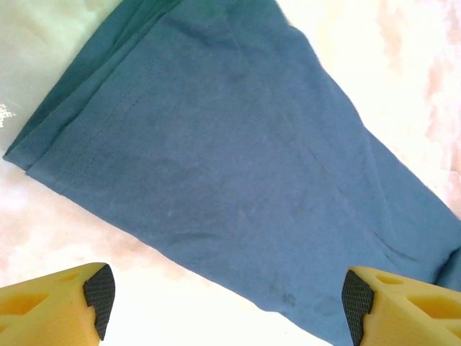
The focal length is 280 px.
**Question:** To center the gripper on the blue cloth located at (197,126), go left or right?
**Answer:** Left.

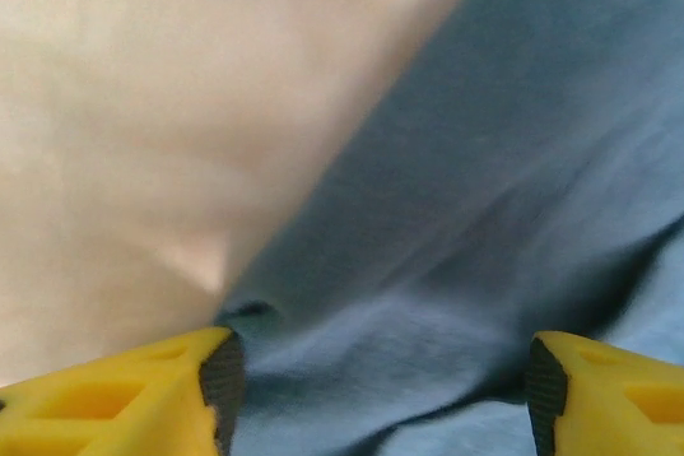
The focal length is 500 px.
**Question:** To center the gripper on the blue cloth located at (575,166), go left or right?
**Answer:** Right.

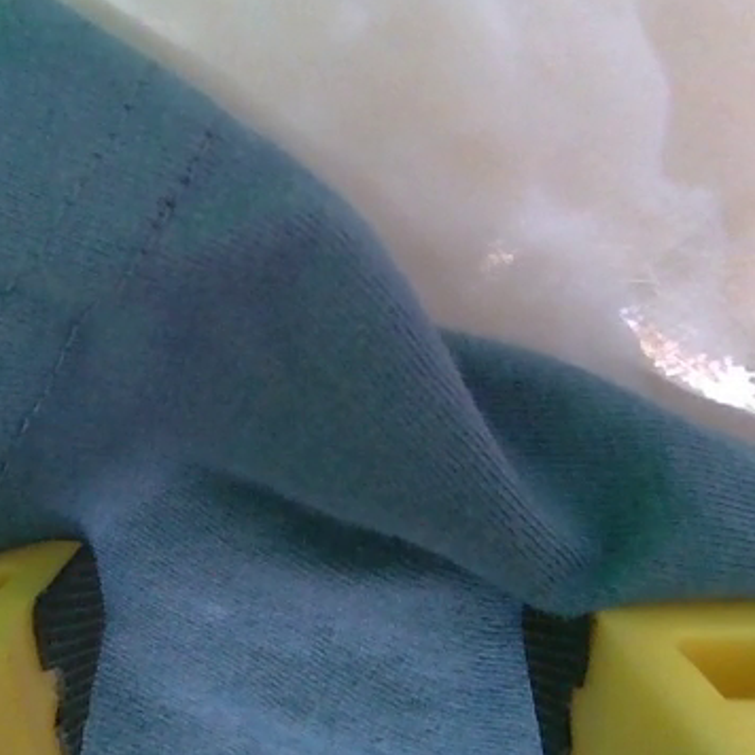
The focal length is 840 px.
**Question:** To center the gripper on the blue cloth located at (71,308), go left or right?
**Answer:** Left.

